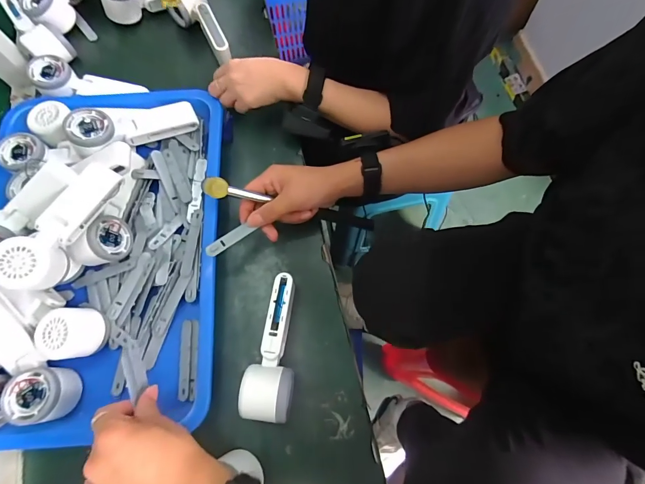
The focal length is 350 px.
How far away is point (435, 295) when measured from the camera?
1.401 feet

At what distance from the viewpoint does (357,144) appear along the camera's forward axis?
0.479m

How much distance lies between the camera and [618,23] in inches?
50.02

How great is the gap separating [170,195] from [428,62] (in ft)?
1.308

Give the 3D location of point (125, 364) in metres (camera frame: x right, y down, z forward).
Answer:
(-0.223, 0.139, 0.395)

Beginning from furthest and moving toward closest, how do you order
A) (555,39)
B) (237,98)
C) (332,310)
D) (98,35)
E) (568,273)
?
(555,39), (98,35), (237,98), (332,310), (568,273)

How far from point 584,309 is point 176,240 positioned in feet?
1.569

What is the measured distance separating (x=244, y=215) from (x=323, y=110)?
0.191m

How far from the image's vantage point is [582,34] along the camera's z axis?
1.314 meters

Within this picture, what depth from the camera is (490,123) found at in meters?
0.440

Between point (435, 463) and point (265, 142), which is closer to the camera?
point (435, 463)

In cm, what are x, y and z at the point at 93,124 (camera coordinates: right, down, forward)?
(-30.7, -15.7, 46.7)

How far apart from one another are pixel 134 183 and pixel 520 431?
56.5cm

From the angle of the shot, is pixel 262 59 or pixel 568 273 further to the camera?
pixel 262 59

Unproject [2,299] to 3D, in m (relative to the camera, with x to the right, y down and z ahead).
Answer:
(-0.373, 0.067, 0.406)

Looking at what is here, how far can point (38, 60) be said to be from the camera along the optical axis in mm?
536

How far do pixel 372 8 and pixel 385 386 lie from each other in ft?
3.513

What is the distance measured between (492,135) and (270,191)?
0.943 ft

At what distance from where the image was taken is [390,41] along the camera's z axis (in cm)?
44.8

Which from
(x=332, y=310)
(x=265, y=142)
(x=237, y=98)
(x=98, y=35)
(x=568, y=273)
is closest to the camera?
(x=568, y=273)

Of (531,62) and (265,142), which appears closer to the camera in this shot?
(265,142)

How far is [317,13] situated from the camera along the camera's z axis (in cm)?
42.9

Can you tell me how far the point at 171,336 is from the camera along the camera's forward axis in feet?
1.508
